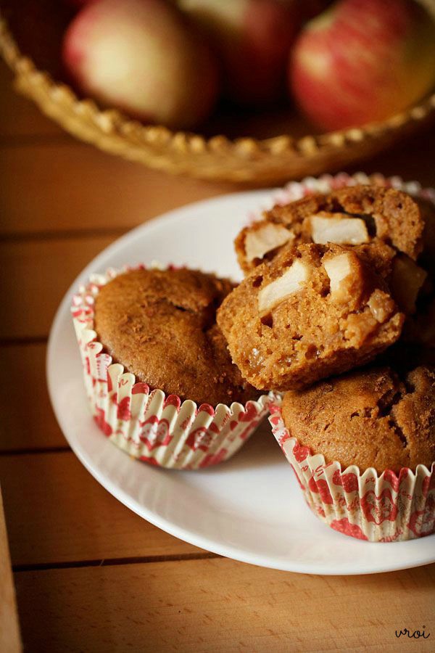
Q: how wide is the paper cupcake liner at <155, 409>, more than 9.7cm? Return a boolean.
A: false
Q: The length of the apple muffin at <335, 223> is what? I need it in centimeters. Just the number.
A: 6.4
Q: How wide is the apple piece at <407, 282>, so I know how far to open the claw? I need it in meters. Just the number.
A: 0.011
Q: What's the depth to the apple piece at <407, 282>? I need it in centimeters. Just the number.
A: 36.8
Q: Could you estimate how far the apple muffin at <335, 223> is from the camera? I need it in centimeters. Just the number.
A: 38.0
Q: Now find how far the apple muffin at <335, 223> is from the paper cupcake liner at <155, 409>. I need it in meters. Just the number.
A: 0.088
